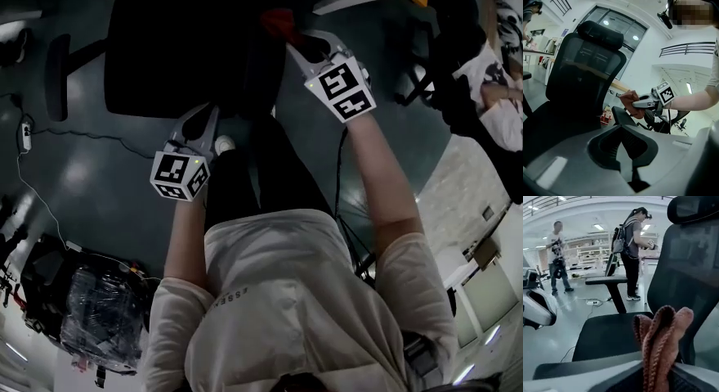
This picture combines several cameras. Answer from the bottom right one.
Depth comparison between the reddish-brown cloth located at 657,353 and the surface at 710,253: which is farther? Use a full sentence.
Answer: Between the surface at 710,253 and the reddish-brown cloth located at 657,353, the one that lies farther from the camera is the surface at 710,253.
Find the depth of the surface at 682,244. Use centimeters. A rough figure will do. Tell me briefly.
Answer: The surface at 682,244 is at a depth of 36 centimeters.
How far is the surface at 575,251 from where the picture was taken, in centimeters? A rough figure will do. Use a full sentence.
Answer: The z-distance from the camera to the surface at 575,251 is 433 centimeters.
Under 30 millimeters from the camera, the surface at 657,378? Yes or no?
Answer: No
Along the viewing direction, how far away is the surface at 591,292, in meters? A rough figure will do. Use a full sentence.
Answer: In this image, the depth of the surface at 591,292 is roughly 2.57 meters.
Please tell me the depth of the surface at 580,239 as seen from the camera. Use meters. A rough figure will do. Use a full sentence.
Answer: Relative to the camera, the surface at 580,239 sits at a depth of 4.14 meters.
